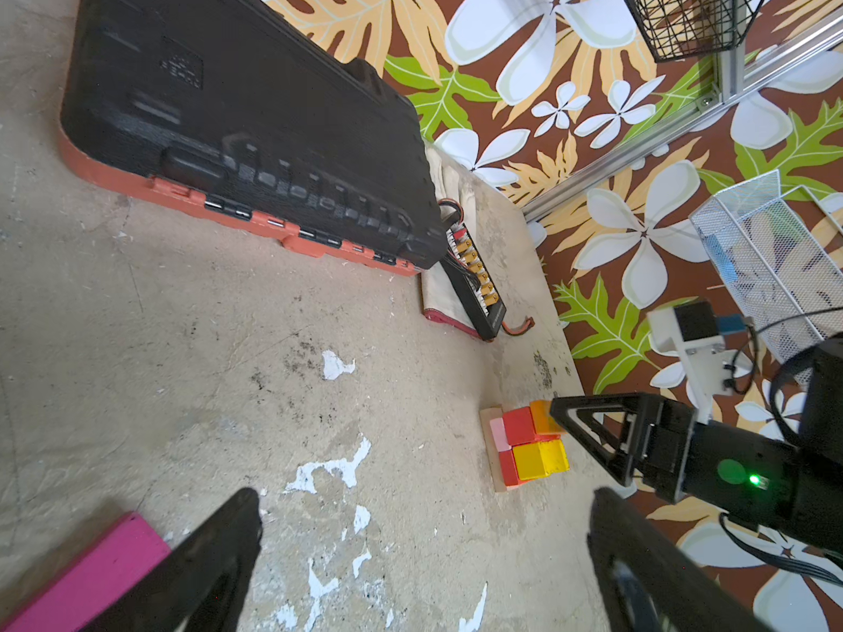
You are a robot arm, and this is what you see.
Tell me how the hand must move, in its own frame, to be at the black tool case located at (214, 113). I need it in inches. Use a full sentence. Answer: Shift 4 in to the left, 3 in up and 6 in forward.
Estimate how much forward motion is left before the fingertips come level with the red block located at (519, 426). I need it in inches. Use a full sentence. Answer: The along-axis distance from the fingertips to the red block located at (519, 426) works out to 8 in.
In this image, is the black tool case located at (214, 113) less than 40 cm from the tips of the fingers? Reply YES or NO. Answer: YES
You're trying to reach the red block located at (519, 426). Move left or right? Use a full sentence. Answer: To center on the red block located at (519, 426), the arm must translate right.
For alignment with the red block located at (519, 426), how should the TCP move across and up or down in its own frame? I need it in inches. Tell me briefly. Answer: Move 4 in to the right and 7 in down.
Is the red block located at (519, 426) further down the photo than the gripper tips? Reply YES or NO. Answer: NO.
